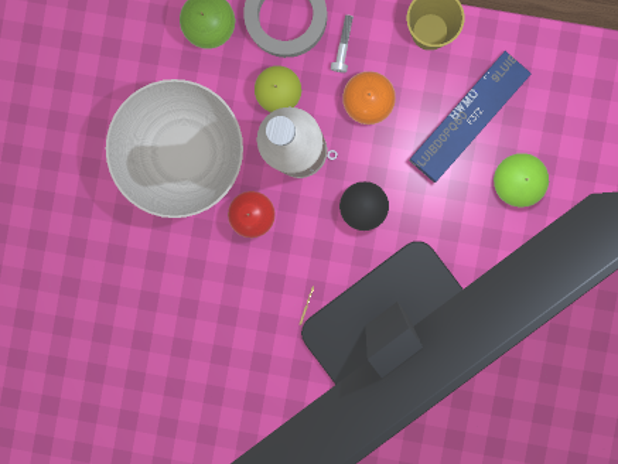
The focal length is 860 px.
What is the distance between the camera and the ball at (364, 205) (centimetres)?
112.1

Could you estimate how far the point at (490, 96) is from the camera (centimetres)?
113.8

Quick sanity check: the point at (389, 58) more than 240 centimeters out from the camera? (Y/N)
N.

Where along the depth axis is the box at (470, 116), counting from the camera (centimetres)?
114.0

